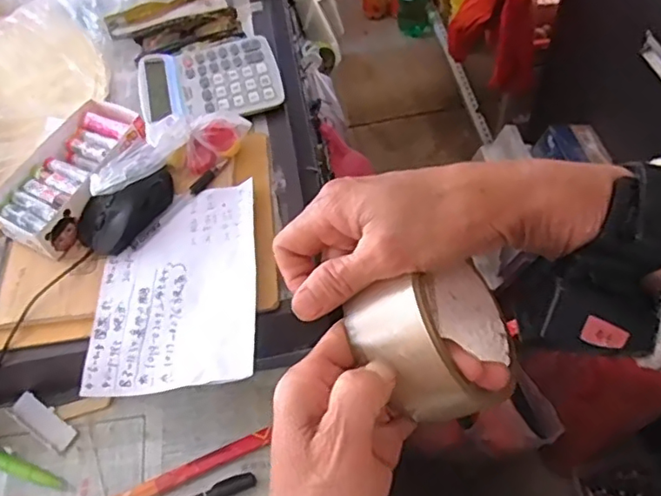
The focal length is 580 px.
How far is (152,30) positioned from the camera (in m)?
0.723

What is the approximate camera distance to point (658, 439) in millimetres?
1138

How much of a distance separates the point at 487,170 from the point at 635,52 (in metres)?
0.871

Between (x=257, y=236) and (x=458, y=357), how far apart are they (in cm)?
31.3

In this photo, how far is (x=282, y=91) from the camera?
2.093ft

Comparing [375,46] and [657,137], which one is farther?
[375,46]

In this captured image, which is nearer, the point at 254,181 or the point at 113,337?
the point at 113,337

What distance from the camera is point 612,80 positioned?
1055 mm

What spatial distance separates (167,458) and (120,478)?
4.7cm

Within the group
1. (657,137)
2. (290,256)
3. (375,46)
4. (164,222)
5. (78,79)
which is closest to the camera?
(290,256)

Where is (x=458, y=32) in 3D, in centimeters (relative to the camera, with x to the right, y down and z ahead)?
(26.7, -45.1, 123.8)

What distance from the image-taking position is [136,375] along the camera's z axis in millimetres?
476

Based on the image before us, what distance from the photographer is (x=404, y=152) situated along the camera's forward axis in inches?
67.63

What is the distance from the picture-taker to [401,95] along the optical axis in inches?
73.90

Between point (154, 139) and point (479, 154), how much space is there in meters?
0.961

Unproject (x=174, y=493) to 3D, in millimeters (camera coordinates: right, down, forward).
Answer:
(-138, 217, 504)

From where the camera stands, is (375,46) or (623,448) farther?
(375,46)

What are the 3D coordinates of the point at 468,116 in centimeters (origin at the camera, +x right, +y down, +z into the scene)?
(40.7, -39.1, 175.4)

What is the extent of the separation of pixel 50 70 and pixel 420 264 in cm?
58.9

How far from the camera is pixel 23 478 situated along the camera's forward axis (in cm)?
51.4

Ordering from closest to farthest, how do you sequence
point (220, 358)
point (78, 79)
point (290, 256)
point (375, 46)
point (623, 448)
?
point (290, 256)
point (220, 358)
point (78, 79)
point (623, 448)
point (375, 46)

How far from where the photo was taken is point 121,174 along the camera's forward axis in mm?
532

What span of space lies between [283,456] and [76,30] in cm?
62.9
